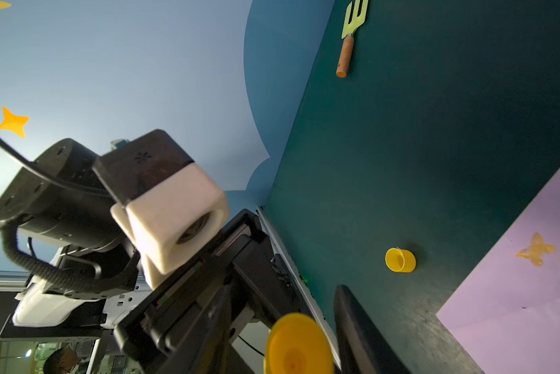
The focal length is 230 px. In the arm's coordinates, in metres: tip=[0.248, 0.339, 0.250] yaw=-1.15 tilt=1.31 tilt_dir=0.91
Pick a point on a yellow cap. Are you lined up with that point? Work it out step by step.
Yellow cap: at (399, 261)
Going straight down, the gripper lands at: (526, 315)
Offset right in the picture ~ -0.091 m
Offset up in the picture ~ 0.056 m
Picture right, in the arm's axes = (cos(yaw), sin(yaw)) = (cos(-1.15), sin(-1.15)) = (0.408, -0.913)
Picture up, in the arm's axes = (-sin(yaw), cos(yaw)) = (0.913, 0.408)
Move = offset right * picture right + offset up * picture up = -0.091 * (0.408, -0.913) + 0.056 * (0.913, 0.408) = (0.014, 0.106) m
New position = tip + move = (0.248, 0.339) + (0.014, 0.106) = (0.262, 0.445) m
Length of the move = sqrt(0.014**2 + 0.106**2) = 0.107 m
Lined up (within 0.02 m)? 0.107 >= 0.02, so no
